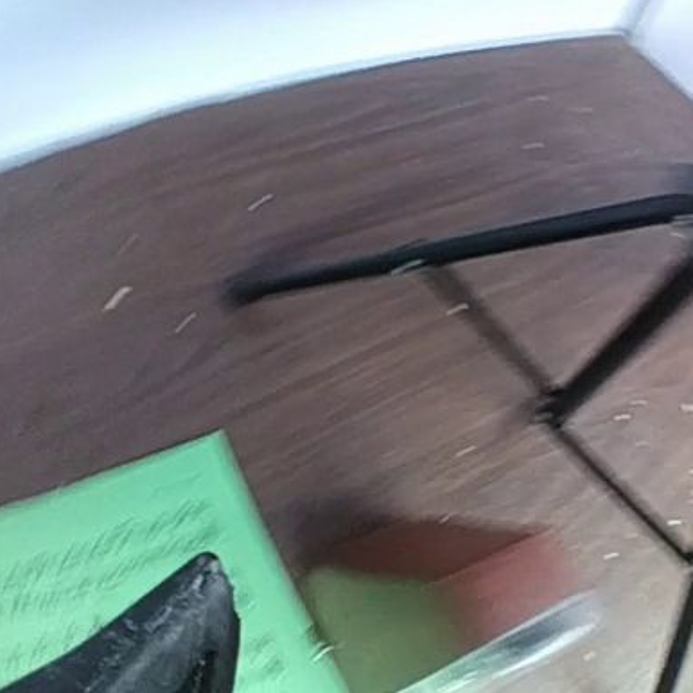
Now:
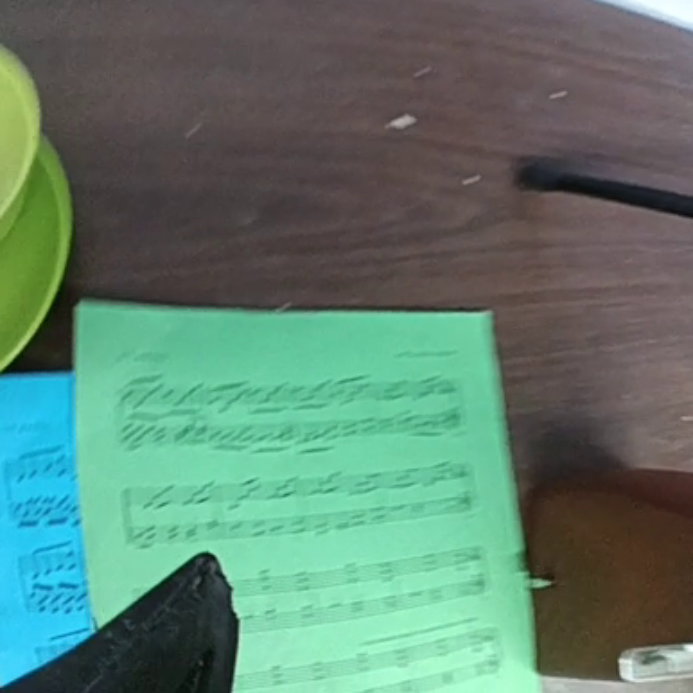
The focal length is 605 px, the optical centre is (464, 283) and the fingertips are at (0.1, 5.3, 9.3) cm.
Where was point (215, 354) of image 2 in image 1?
[20, 537]
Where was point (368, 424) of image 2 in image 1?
[145, 556]
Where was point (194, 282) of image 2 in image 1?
out of view
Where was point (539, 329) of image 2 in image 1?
[276, 428]
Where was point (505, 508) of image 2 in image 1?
[282, 594]
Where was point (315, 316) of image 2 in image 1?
[81, 485]
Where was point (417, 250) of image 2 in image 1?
[153, 400]
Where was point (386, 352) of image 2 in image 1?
[143, 494]
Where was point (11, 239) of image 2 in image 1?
out of view
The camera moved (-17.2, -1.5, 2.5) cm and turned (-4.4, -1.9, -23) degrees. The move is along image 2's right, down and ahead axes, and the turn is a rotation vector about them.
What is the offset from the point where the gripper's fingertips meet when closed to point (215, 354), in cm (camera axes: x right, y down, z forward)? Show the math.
Same point in image 1: (20, 537)
Lens distortion: too large to triangulate
Depth ≈ 26.0 cm
Right of the camera ≈ -11.4 cm
Down from the camera ≈ 3.2 cm
From the fingertips = (right, down, depth) − fingertips = (-11.4, 3.2, 26.0) − (0.1, 5.3, 9.3) = (-11.5, -2.1, 16.7) cm
Between the fingers? no
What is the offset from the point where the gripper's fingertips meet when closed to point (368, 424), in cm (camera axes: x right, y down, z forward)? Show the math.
Same point in image 1: (145, 556)
Lens distortion: too large to triangulate
Depth ≈ 28.2 cm
Right of the camera ≈ -4.6 cm
Down from the camera ≈ 6.7 cm
From the fingertips = (right, down, depth) − fingertips = (-4.6, 6.7, 28.2) − (0.1, 5.3, 9.3) = (-4.7, 1.4, 18.9) cm
Between the fingers? no
